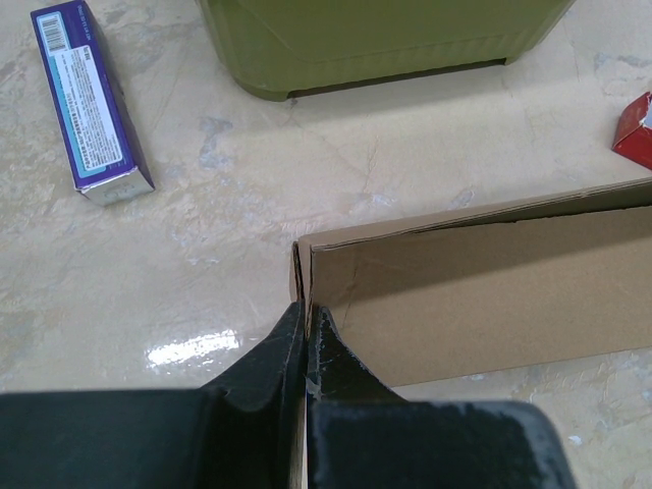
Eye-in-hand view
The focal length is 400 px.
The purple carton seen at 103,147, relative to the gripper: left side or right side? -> left
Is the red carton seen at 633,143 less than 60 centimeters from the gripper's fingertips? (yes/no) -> Yes
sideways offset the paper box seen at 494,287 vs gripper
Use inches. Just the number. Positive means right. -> 3.0
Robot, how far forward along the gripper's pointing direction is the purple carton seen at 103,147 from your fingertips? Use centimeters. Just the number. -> 19.3
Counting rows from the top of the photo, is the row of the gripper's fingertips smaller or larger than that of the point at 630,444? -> Smaller
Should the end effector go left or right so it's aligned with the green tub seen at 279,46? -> left
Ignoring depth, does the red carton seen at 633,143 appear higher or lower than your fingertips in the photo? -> Higher
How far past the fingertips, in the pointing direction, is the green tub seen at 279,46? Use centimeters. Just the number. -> 24.1
